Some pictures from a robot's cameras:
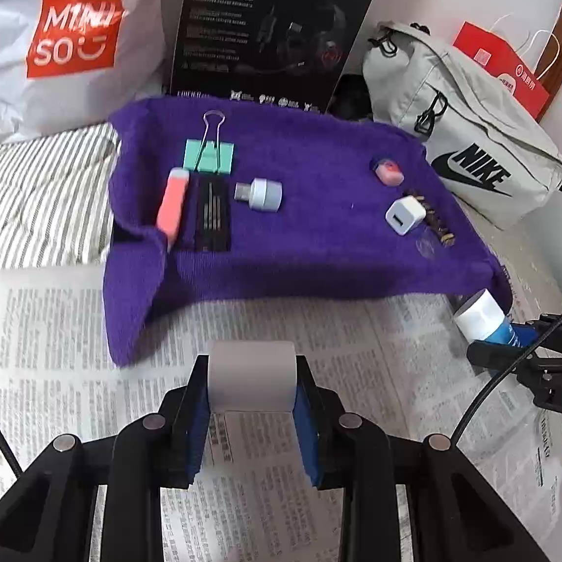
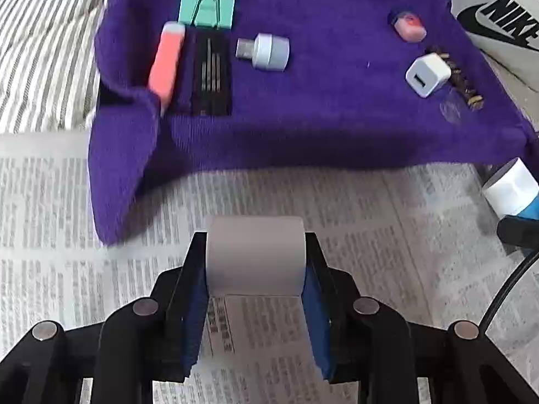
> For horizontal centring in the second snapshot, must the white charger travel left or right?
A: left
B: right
A
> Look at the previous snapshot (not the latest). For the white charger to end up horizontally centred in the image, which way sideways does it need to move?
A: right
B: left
B
